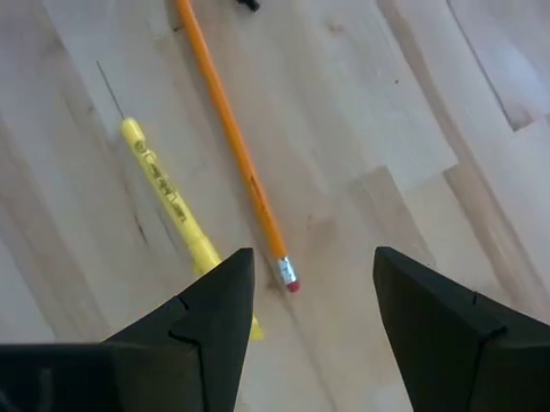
In camera coordinates, the surface at <399, 327> has a depth of 3.5in.
The surface at <520, 203> has a depth from the camera of 8.9in.
Given the surface at <485, 310> and the surface at <447, 128>, the farther one from the lens is the surface at <447, 128>.
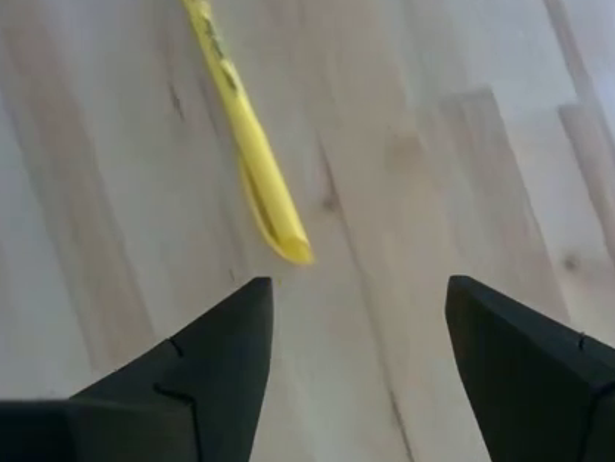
In camera coordinates, the surface at <494, 316> has a depth of 3.3in.
The surface at <219, 374> has a depth from the camera of 2.6in.
Given the surface at <11, 332> and the surface at <165, 377>, the farther one from the lens is the surface at <11, 332>.
